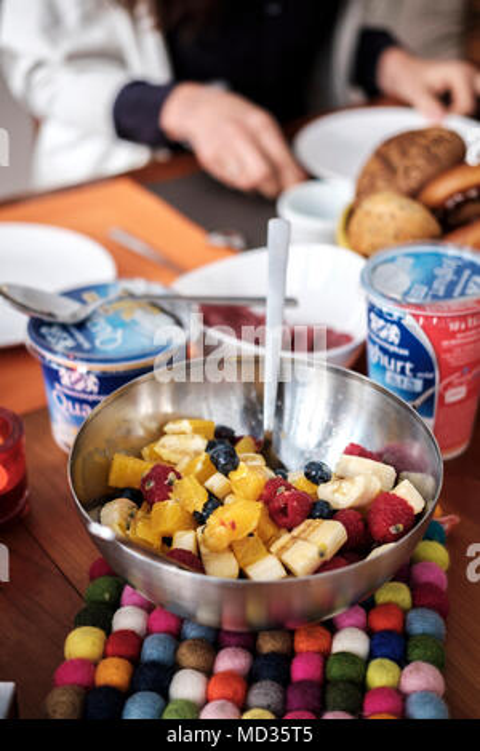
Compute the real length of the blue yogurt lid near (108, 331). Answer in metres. 0.096 meters.
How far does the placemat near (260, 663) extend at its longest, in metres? 0.205 meters.
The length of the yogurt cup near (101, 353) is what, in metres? 0.104 meters.
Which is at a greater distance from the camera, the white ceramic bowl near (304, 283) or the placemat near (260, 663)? The white ceramic bowl.
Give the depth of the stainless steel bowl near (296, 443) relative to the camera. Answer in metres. 0.782 meters.
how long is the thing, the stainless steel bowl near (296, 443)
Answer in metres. 0.220 meters.
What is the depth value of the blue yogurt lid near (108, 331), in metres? 0.826 meters.
